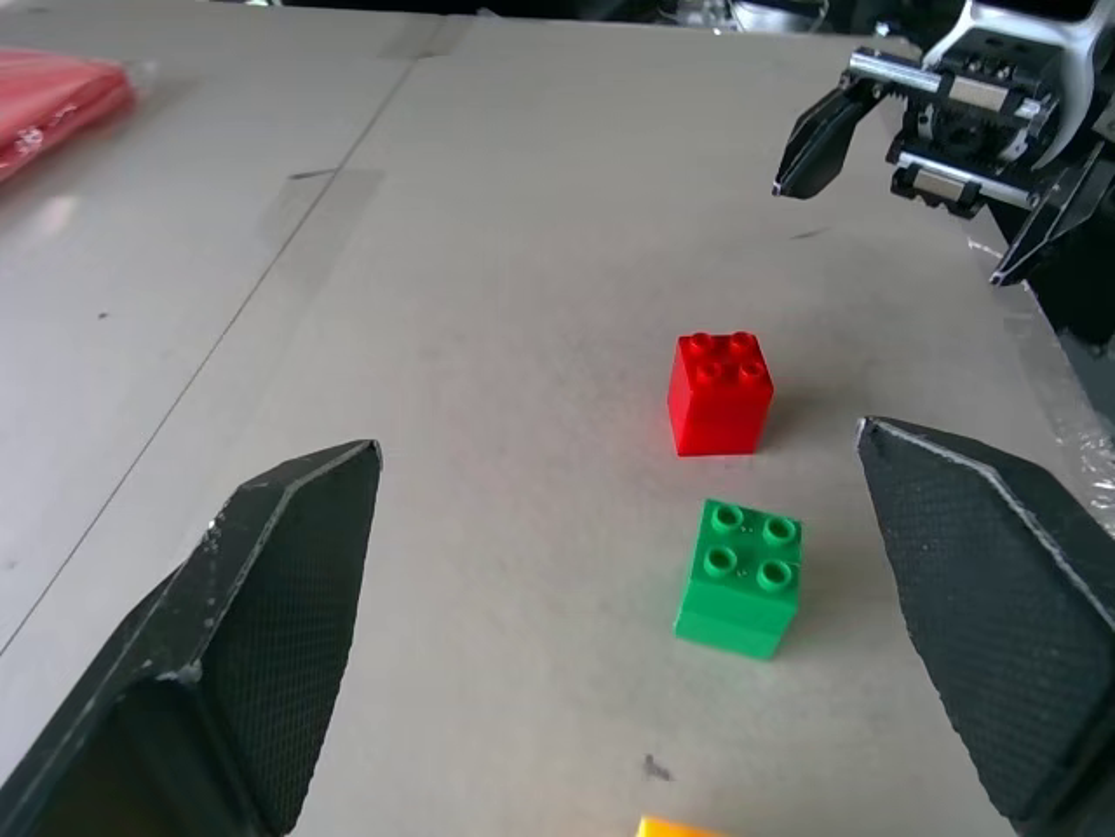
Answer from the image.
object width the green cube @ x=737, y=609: 3.0 centimeters
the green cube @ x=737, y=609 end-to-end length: 4.4 centimeters
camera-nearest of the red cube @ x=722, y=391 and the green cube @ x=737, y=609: the green cube
